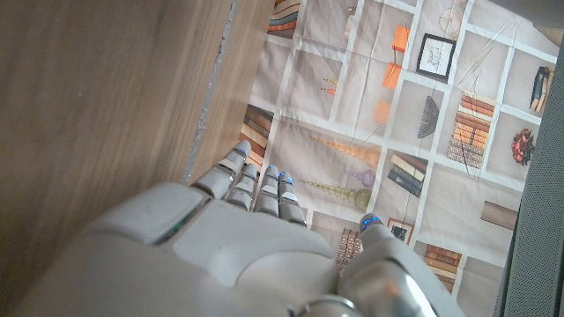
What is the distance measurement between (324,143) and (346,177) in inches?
4.18

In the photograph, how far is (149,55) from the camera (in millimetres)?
148

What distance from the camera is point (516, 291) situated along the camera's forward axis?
1066 millimetres

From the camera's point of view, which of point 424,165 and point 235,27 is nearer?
point 235,27

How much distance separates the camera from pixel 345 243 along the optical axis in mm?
543

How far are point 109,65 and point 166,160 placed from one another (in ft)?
0.347

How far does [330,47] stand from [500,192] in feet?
2.040

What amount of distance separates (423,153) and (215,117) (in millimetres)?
559

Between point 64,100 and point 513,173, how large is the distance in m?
0.905

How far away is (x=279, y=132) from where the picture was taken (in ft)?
1.776

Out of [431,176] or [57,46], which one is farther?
[431,176]

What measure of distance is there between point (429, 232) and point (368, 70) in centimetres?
45.4

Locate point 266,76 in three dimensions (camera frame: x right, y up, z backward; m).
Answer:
(-0.051, 0.228, -0.545)

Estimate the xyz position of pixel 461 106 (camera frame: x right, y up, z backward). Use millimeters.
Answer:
(501, 156, -560)

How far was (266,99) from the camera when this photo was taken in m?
0.542

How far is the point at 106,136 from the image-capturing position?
5.07 inches

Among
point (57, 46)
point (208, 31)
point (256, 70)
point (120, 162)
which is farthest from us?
point (256, 70)

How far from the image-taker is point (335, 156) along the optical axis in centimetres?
54.7

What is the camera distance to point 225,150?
42.4cm

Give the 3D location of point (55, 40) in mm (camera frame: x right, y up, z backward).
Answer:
(-105, 53, -90)

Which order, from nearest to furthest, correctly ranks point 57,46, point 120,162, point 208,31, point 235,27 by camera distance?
point 57,46, point 120,162, point 208,31, point 235,27

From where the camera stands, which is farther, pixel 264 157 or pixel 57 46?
pixel 264 157

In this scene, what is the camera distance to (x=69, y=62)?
0.320 ft
